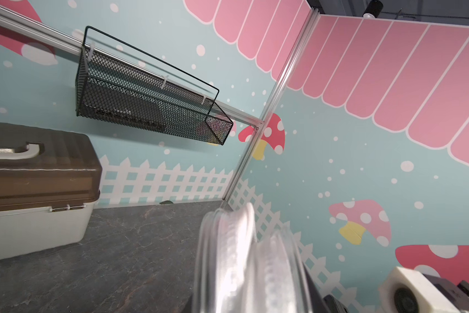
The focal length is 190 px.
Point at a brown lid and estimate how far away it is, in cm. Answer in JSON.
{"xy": [44, 169], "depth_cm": 35.8}
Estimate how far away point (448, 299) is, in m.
0.11
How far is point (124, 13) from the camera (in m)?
0.46
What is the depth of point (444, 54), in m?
0.54
